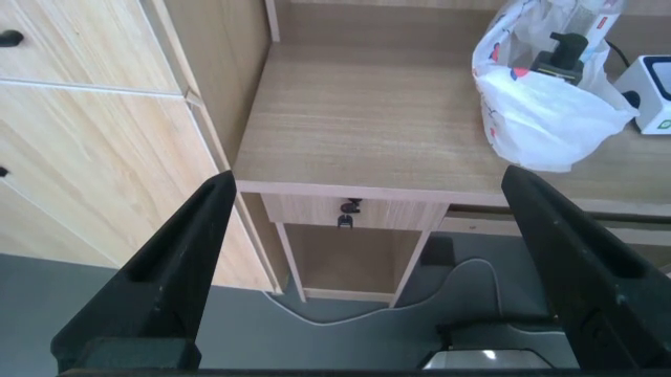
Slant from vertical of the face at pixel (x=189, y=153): 1°
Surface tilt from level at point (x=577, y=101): 65°
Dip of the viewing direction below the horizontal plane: 55°
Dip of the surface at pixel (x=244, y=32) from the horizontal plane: 89°
